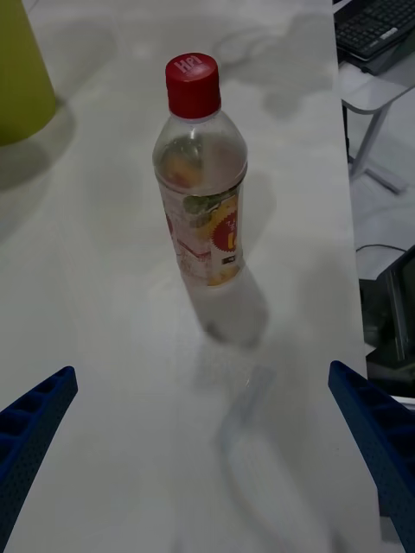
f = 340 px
### Please tell me the depth of the plastic bottle at (201,190) as seen from the camera.
1. 11.5 cm
2. 45.3 cm
3. 5.8 cm
4. 22.8 cm
4. 22.8 cm

### Which has the larger distance to the camera, the green bin at (18,73) or the keyboard at (380,30)?
1. the green bin
2. the keyboard
2. the keyboard

### Could you estimate how much farther the spot at pixel (286,193) is from the camera than the spot at pixel (309,509)?
1. 25.2 cm
2. 15.3 cm
2. 15.3 cm

### Depth of the spot at pixel (63,278) from the viewer?
1. 74.2 cm
2. 37.1 cm
2. 37.1 cm

### Which is closer to where the photo was taken from, the spot at pixel (335,494) or the spot at pixel (44,244)?
1. the spot at pixel (335,494)
2. the spot at pixel (44,244)
1. the spot at pixel (335,494)

### What distance separates the spot at pixel (334,338) from the camera?
1. 49.0 cm
2. 32.2 cm
2. 32.2 cm

### Find the real distance, not the image one, between the plastic bottle at (201,190) and the keyboard at (380,30).
1. 92.2 cm
2. 158.5 cm
1. 92.2 cm

### please estimate depth for the spot at pixel (323,84)
1. 51.4 cm
2. 29.1 cm
3. 9.4 cm
4. 16.5 cm
1. 51.4 cm

